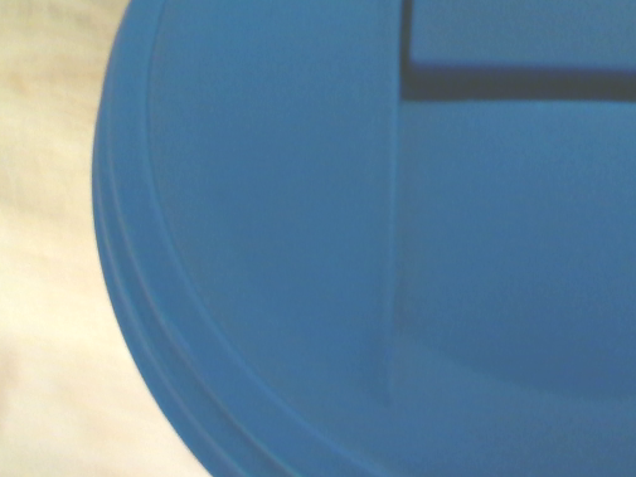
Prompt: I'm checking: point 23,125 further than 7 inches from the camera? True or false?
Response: true

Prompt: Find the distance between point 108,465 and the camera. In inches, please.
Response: 15.3 inches

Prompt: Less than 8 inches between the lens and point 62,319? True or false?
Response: false

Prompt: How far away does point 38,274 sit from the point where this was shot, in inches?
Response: 15.0 inches

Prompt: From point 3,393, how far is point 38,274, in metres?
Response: 0.060 metres

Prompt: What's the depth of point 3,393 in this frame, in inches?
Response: 15.0 inches

